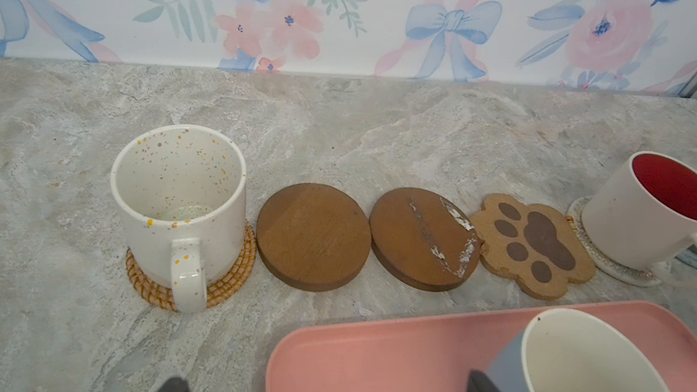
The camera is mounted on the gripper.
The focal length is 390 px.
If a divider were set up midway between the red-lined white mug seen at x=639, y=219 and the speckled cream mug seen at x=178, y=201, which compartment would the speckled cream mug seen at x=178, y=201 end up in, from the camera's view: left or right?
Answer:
Left
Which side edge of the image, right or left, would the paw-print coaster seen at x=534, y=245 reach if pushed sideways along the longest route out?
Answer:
Left
